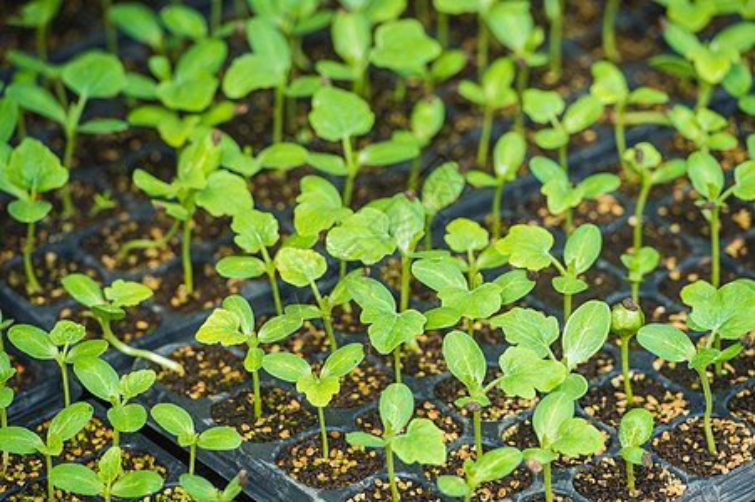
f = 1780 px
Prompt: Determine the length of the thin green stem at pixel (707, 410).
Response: 3.4 cm.

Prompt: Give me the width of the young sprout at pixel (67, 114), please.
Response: 5.8 cm.

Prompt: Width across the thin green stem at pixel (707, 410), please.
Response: 0.3 cm.

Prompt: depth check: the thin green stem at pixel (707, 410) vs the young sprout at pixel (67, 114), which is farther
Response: The young sprout.

